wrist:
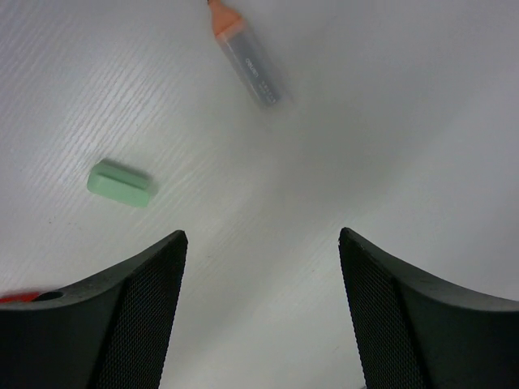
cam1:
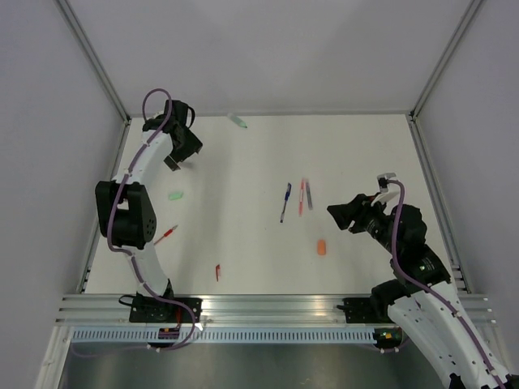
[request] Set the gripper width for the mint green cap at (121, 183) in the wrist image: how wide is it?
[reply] 27 mm
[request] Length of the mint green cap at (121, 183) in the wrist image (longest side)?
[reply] 49 mm
